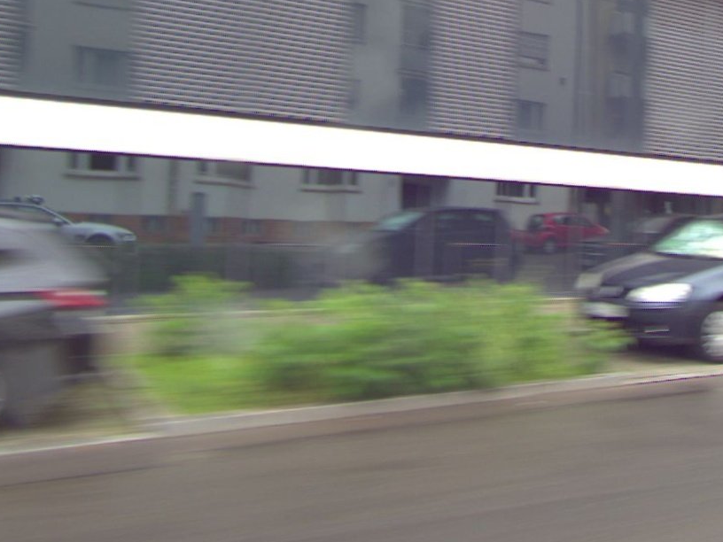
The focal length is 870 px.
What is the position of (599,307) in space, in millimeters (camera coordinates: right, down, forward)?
(2458, 371, 8808)

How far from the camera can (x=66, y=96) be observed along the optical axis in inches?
419

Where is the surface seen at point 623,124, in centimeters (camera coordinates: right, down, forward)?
(432, -232, 1386)

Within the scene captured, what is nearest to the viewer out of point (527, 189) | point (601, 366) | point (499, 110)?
point (601, 366)

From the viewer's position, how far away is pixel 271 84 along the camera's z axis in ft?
37.8

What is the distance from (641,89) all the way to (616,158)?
1351mm

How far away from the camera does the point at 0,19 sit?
10338mm

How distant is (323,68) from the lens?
11.9 metres

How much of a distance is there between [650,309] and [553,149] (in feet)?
16.9

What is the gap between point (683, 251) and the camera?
9.14 meters

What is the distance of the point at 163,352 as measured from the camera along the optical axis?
8061 mm

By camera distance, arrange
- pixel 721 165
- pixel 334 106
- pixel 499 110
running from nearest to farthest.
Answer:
pixel 334 106 < pixel 499 110 < pixel 721 165

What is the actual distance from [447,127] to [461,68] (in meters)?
0.89

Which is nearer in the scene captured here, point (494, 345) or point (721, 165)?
point (494, 345)

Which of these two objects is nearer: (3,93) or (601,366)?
(601,366)

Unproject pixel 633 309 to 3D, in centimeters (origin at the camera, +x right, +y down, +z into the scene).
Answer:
(275, 38, 858)

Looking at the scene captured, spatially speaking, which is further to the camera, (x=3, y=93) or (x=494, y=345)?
(x=3, y=93)

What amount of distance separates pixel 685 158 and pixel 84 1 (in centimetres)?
937

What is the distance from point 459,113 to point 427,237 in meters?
1.82

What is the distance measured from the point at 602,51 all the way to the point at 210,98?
6.34 meters

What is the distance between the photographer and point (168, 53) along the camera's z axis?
11.0 meters

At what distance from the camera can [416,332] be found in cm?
731

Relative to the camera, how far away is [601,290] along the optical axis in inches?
346
